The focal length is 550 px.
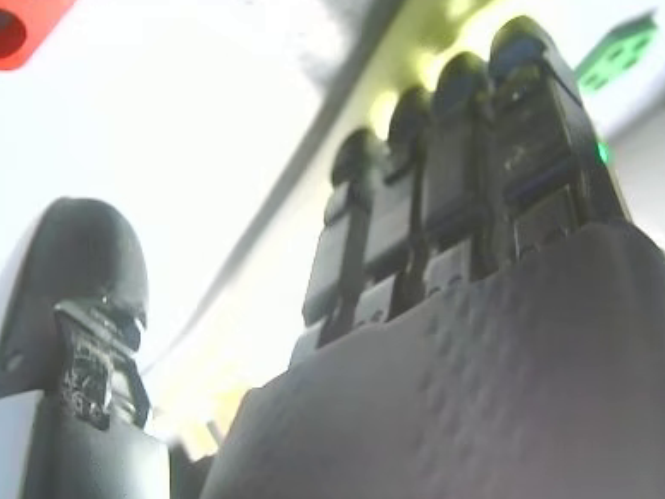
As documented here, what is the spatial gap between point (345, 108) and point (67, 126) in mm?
100

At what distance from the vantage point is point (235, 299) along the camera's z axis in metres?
0.33

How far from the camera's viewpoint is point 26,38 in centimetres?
11.0

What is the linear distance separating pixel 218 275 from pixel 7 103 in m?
0.17

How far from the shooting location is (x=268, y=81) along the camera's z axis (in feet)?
0.57

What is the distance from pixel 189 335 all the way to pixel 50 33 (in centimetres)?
26.0

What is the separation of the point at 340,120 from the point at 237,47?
0.07 m

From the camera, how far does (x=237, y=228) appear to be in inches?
10.08

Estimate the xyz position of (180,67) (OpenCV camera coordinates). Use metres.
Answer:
(-0.041, -0.050, 0.149)

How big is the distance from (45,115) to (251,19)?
5.9 centimetres

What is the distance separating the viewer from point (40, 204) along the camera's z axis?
172mm

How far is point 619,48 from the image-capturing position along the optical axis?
27.8 cm

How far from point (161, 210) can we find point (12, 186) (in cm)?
5.7

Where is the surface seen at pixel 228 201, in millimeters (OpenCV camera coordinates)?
(-43, -20, 229)

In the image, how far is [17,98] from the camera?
13.2 cm

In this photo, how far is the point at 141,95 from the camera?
151 millimetres

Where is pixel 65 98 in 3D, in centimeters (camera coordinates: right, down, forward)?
(-6.7, -3.8, 13.9)

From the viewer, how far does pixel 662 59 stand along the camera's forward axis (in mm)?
355
